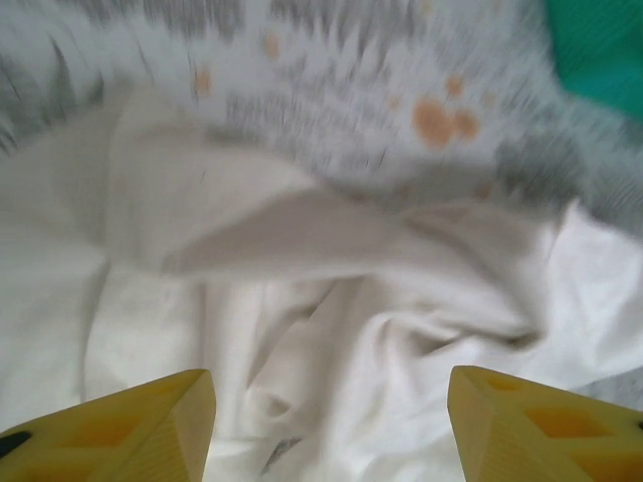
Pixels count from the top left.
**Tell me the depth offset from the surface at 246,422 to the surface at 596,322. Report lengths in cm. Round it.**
Roughly 11 centimeters.

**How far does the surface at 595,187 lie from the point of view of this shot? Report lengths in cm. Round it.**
Roughly 45 centimeters.

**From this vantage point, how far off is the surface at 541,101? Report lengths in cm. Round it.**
Roughly 43 centimeters.

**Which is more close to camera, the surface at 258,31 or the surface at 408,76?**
The surface at 258,31.

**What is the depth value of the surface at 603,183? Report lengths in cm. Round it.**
Roughly 46 centimeters.

